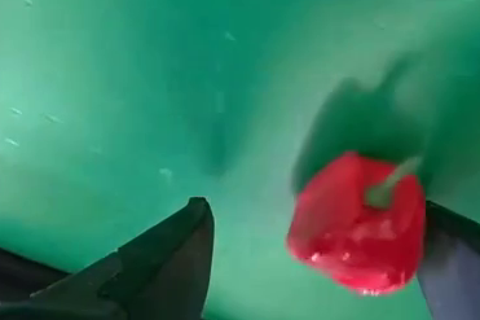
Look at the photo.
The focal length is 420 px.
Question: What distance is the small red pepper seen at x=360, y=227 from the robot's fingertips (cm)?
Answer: About 2.0 cm from the small red pepper seen at x=360, y=227.

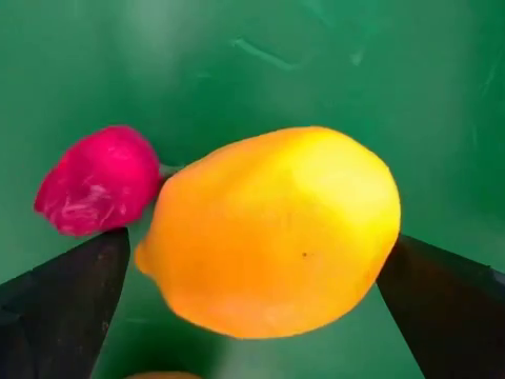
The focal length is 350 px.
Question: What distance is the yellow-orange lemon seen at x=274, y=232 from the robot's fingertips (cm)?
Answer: About 3.5 cm from the yellow-orange lemon seen at x=274, y=232.

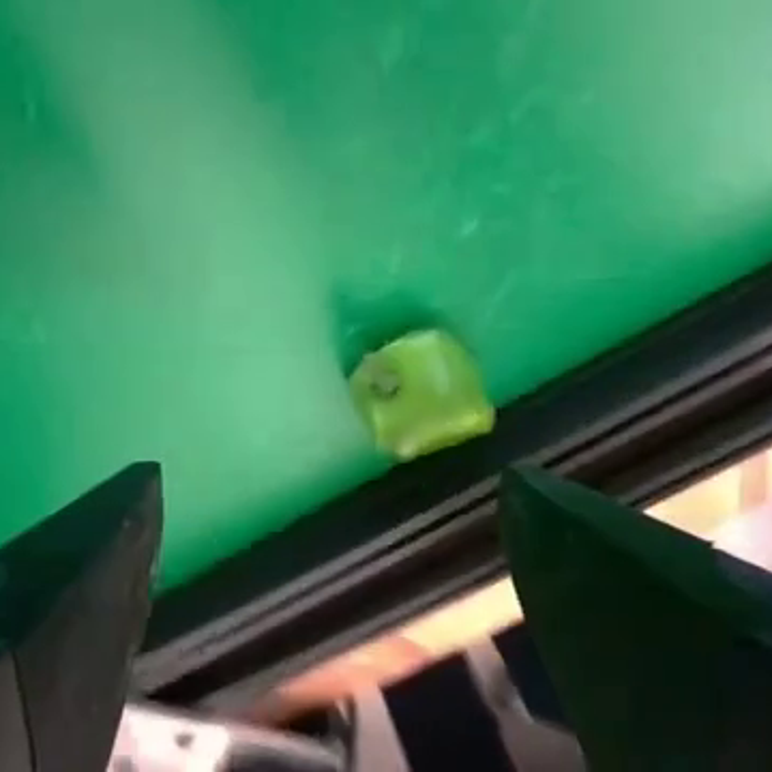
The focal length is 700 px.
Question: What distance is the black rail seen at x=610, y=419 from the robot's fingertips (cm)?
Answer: About 12.3 cm from the black rail seen at x=610, y=419.

